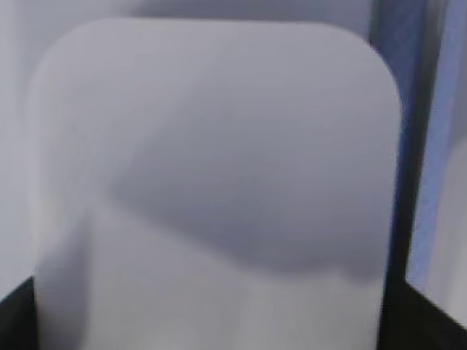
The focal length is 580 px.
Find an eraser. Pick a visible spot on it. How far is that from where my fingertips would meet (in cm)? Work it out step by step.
Where the fingertips would meet: at (207, 309), depth ≈ 12.1 cm
Eraser: at (211, 196), depth ≈ 9.9 cm
Forward = object depth − fingertip depth = 9.9 − 12.1 = -2.2 cm
Right of the fingertips ≈ 0.1 cm
Down from the fingertips ≈ -2.4 cm
Straight-line distance = √(forward² + right² + down²) = √((-2.2)² + 0.1² + (-2.4)²) = 3.3 cm
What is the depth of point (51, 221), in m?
0.10
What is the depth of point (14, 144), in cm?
13.4
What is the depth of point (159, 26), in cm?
9.4
